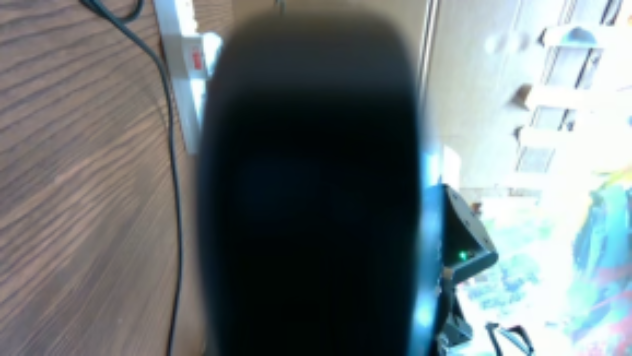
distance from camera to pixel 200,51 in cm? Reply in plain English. Looking through the camera, pixel 200,51 is about 36.5 cm away.
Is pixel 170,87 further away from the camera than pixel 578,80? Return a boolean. false
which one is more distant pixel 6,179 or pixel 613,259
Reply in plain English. In this photo, of pixel 6,179 and pixel 613,259, the more distant one is pixel 613,259.
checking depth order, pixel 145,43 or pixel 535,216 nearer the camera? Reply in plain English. When pixel 145,43 and pixel 535,216 are compared by distance to the camera, the closer is pixel 145,43.
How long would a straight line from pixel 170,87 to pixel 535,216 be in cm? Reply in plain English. Pixel 170,87 and pixel 535,216 are 111.2 cm apart.
